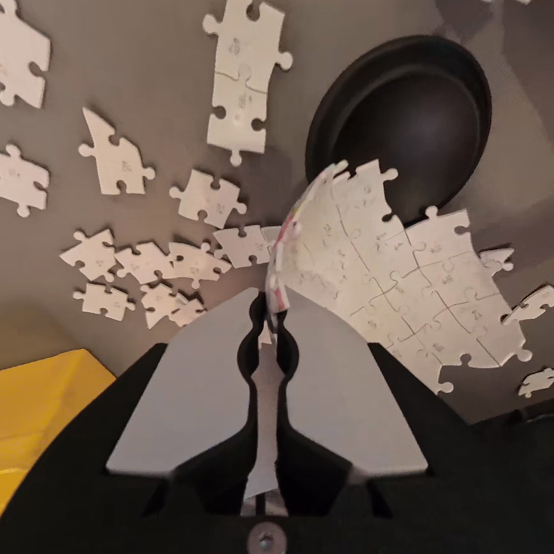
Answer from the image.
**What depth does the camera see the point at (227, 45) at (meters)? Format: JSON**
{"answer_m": 0.152}

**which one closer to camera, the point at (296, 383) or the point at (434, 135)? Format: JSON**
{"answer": "point at (296, 383)"}

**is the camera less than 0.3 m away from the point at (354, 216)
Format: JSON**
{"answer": true}

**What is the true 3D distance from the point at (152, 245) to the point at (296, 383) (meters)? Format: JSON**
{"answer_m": 0.156}

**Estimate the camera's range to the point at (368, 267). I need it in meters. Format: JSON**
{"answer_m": 0.196}

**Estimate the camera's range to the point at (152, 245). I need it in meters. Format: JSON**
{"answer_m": 0.204}

